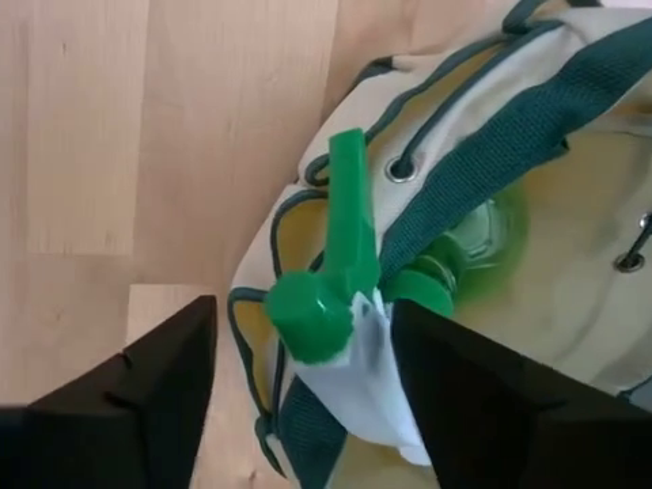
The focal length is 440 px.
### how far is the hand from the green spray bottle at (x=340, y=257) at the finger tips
I estimate 0.7 in.

